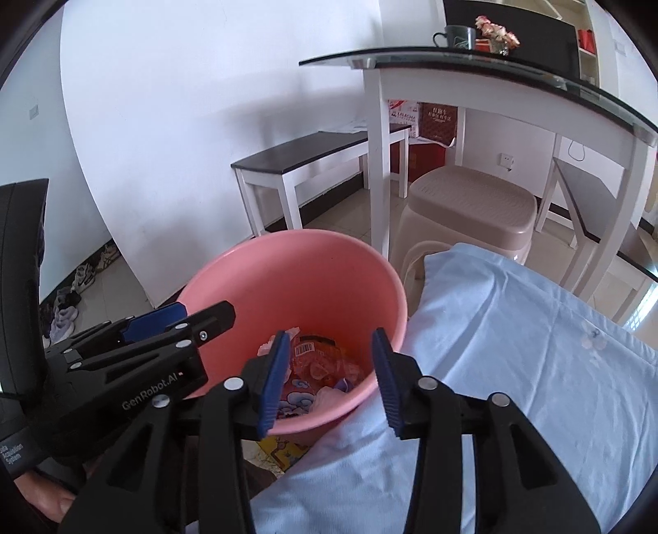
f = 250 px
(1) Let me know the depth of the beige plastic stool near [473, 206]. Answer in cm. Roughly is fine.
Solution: About 41 centimeters
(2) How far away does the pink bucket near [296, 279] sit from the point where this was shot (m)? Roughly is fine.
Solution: About 0.32 meters
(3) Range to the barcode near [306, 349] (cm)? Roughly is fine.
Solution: About 32 centimeters
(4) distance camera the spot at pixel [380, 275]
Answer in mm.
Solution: About 239 millimeters
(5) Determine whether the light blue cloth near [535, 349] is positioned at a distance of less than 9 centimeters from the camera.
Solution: No
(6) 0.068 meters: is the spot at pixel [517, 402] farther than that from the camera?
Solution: Yes
